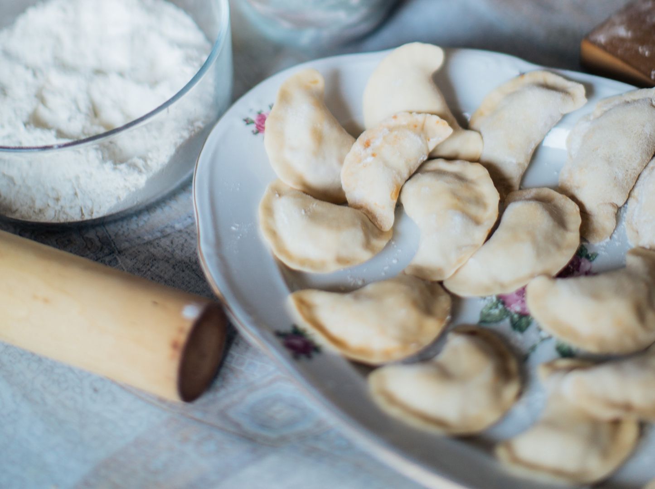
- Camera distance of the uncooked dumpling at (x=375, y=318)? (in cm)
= 42.1
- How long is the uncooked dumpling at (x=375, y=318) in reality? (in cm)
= 7.2
